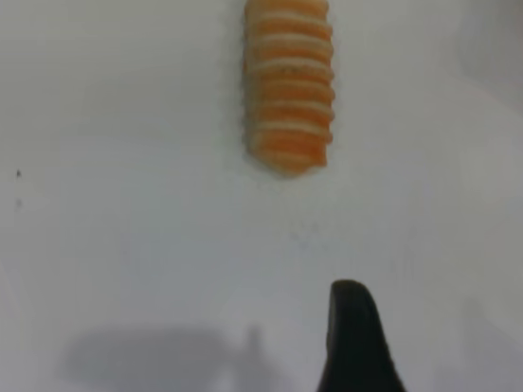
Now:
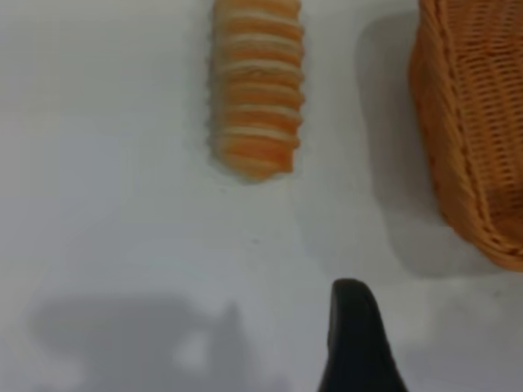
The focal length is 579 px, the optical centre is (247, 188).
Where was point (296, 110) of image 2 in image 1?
[327, 105]
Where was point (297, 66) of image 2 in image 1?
[327, 64]
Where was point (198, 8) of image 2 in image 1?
[230, 13]
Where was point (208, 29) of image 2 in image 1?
[240, 33]
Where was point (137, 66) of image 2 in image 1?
[174, 70]
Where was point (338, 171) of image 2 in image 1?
[370, 165]
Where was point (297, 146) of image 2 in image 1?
[330, 141]
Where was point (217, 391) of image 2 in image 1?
[259, 378]
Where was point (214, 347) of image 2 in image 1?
[254, 335]
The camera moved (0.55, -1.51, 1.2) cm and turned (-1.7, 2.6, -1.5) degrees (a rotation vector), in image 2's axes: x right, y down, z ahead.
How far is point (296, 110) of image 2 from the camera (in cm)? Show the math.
Match in image 1: (327, 105)
Lens distortion: small
With the camera's turn undone = (327, 105) rotated by (1.7, -2.6, 1.5) degrees = (303, 90)
Disparity in y = 90 - 110 = -20 px
Pixels from centre = 90 - 188 = -98 px
Depth = (focal length * move down - pixels from centre * move ahead) / disparity = (579 * (-1.51) - (-98) * 1.2) / (-20) = (-874.29 - (-117.6)) / (-20) = -756.69 / (-20) = 37.8 cm
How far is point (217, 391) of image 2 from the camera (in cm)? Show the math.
Match in image 1: (259, 378)
Lens distortion: small
With the camera's turn undone = (259, 378) rotated by (1.7, -2.6, 1.5) degrees = (228, 359)
Disparity in y = 359 - 391 = -32 px
Pixels from centre = 359 - 188 = 171 px
Depth = (focal length * move down - pixels from centre * move ahead) / disparity = (579 * (-1.51) - 171 * 1.2) / (-32) = (-874.29 - 205.2) / (-32) = -1079.49 / (-32) = 33.7 cm
